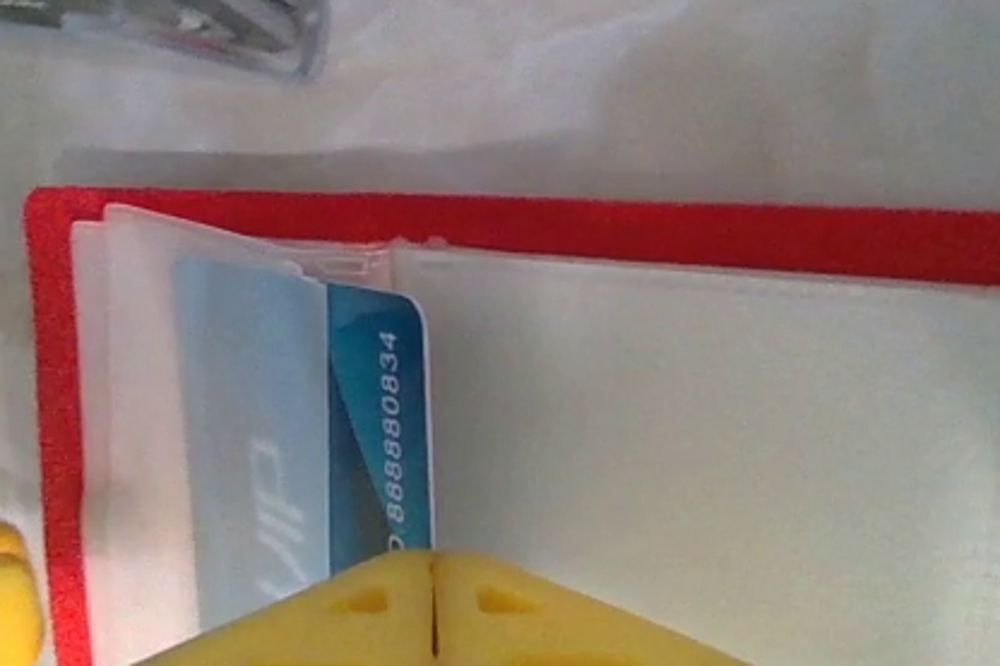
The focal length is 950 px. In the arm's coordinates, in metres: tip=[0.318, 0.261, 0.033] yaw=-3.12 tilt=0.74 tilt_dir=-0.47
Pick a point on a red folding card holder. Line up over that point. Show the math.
Red folding card holder: at (736, 236)
Going straight down, the gripper lands at: (503, 556)
Gap right in the image ≈ 0.022 m
Gap up in the image ≈ 0.036 m
Image right, in the arm's axes = (cos(yaw), sin(yaw)) = (cos(-3.12), sin(-3.12)) = (-1.000, -0.022)
Image up, in the arm's axes = (-sin(yaw), cos(yaw)) = (0.022, -1.000)
Move = gap right · image right + gap up · image up = 0.022 · (-1.000, -0.022) + 0.036 · (0.022, -1.000) = (-0.021, -0.036) m
New position = tip + move = (0.318, 0.261) + (-0.021, -0.036) = (0.297, 0.225) m
Distance to move = √((-0.021)² + (-0.036)²) = 0.042 m
Lined up already (within 0.02 m)? 0.042 ≥ 0.02, so no
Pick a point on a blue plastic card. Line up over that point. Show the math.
Blue plastic card: at (383, 429)
Going straight down, the gripper lands at: (503, 556)
Gap right in the image ≈ -0.011 m
Gap up in the image ≈ 0.014 m
Image right, in the arm's axes = (cos(yaw), sin(yaw)) = (cos(-3.12), sin(-3.12)) = (-1.000, -0.022)
Image up, in the arm's axes = (-sin(yaw), cos(yaw)) = (0.022, -1.000)
Move = gap right · image right + gap up · image up = -0.011 · (-1.000, -0.022) + 0.014 · (0.022, -1.000) = (0.011, -0.014) m
New position = tip + move = (0.318, 0.261) + (0.011, -0.014) = (0.329, 0.247) m
Distance to move = √(0.011² + (-0.014)²) = 0.018 m
Lined up already (within 0.02 m)? 0.018 < 0.02, so yes
